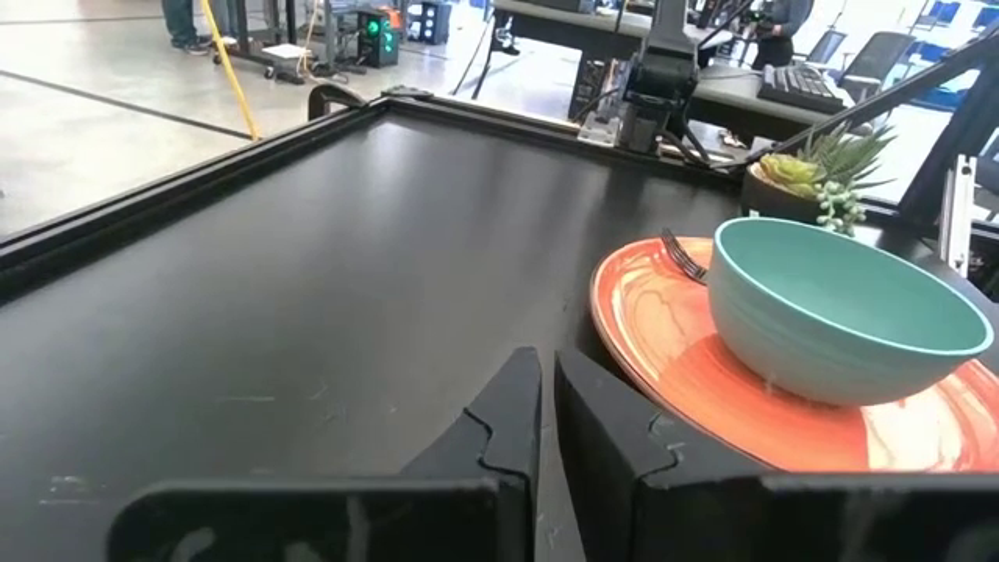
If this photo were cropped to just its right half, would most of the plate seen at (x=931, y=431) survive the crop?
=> yes
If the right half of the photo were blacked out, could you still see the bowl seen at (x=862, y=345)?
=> no
